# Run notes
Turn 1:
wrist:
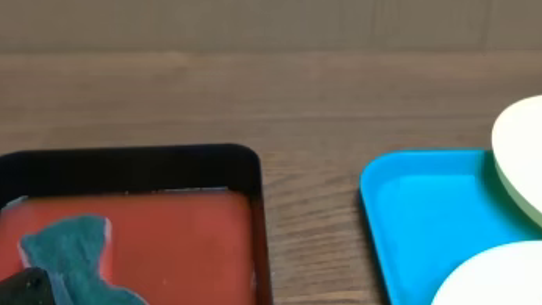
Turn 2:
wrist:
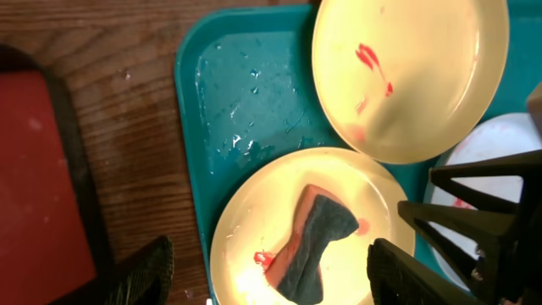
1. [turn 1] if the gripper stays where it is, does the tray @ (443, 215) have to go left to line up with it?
Yes.
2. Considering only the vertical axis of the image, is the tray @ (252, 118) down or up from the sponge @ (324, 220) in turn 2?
Up.
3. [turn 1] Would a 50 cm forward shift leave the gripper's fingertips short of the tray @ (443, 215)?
No.
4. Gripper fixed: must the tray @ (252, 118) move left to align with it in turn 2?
No.
